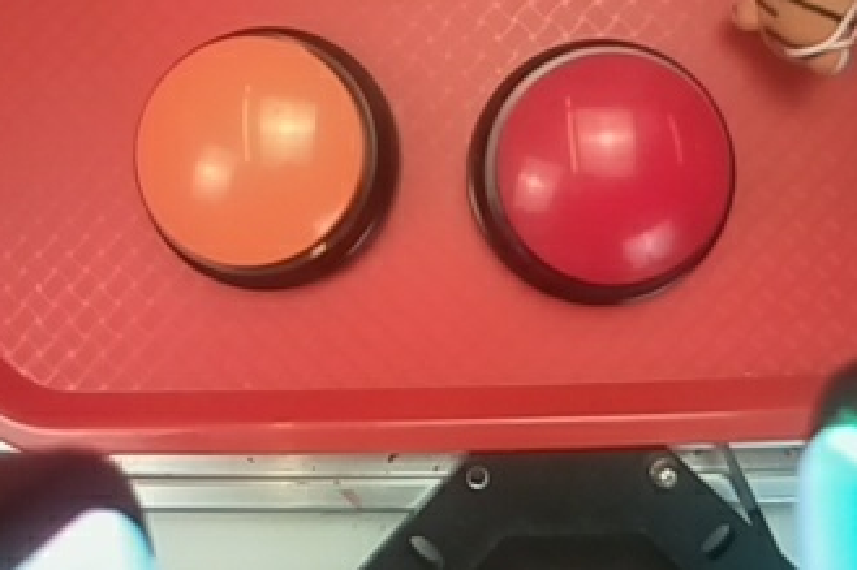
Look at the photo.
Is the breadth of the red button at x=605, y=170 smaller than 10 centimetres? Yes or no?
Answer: Yes.
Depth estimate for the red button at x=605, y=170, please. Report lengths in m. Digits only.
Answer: 0.263
